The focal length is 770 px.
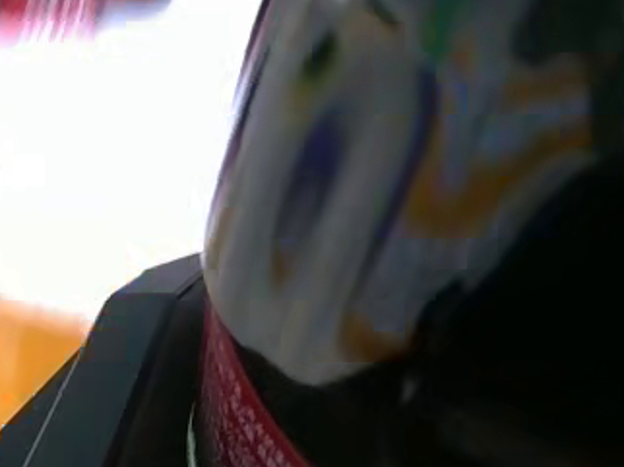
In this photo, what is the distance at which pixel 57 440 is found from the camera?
0.209ft

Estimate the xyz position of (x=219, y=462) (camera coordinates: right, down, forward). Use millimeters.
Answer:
(-8, 19, 66)

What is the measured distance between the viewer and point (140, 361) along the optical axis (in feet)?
0.229

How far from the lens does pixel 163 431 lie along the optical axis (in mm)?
69

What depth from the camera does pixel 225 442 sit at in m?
0.065

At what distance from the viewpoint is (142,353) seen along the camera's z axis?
70 millimetres

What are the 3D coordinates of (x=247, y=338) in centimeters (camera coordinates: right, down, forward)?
(-0.5, 0.8, 6.0)

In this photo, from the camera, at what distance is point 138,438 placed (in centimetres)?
6.6

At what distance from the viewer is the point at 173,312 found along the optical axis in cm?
7.5

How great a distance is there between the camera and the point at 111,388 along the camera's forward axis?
6.8 centimetres

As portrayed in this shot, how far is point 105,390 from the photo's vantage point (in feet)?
0.221
